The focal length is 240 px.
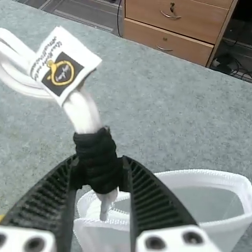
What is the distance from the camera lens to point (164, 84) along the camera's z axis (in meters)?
0.435

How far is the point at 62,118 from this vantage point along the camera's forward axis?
1.347ft

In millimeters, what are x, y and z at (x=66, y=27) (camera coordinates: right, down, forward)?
(-129, -213, 512)

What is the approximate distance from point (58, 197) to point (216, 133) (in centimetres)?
34.1

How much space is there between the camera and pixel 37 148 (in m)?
0.386

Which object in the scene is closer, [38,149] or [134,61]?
[38,149]

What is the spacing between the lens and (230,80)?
435mm

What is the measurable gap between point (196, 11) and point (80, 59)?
3.445 feet

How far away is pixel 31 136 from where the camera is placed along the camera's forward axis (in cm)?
39.7

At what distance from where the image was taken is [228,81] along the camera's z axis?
17.06 inches

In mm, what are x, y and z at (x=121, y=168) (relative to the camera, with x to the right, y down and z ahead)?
(-2, 22, 124)

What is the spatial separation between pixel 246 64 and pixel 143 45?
0.968m

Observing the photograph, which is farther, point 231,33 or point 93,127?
point 231,33

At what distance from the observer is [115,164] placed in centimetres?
12.2

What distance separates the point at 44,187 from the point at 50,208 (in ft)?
0.042

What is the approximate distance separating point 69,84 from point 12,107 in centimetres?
36.0

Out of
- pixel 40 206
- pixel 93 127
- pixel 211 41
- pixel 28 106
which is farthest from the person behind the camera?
pixel 211 41

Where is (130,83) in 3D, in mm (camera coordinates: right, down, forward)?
(7, -79, 439)

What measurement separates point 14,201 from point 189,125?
295mm

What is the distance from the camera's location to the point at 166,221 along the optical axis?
86 millimetres

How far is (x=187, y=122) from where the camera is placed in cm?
39.9

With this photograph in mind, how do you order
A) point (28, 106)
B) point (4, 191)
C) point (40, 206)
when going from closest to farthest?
point (40, 206) < point (4, 191) < point (28, 106)

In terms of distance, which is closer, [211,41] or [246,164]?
[246,164]
